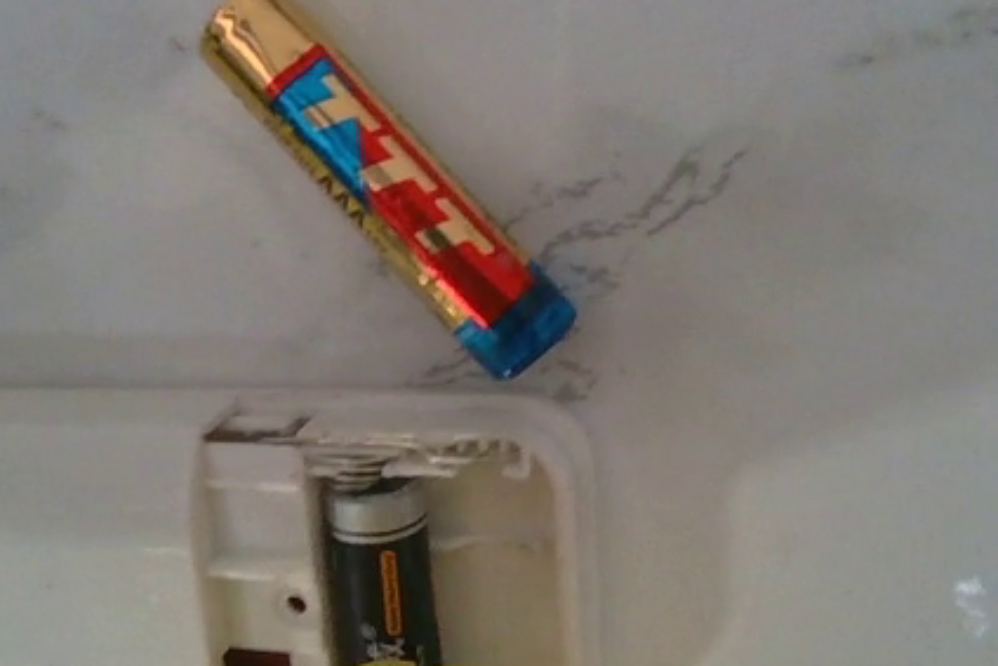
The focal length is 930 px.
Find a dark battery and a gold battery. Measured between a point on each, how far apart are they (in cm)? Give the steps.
Dark battery: pixel (375, 580), depth: about 8.7 cm
Gold battery: pixel (389, 180), depth: about 8.1 cm
Offset in the image plane: about 3.7 cm
Depth offset = 8.7 - 8.1 = 0.6 cm
Straight-line distance = sqrt(offset in the image plane^2 + depth offset^2) = sqrt(3.7^2 + 0.6^2) = 3.7 cm
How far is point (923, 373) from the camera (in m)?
0.081
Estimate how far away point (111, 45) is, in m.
0.095
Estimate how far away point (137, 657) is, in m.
0.091
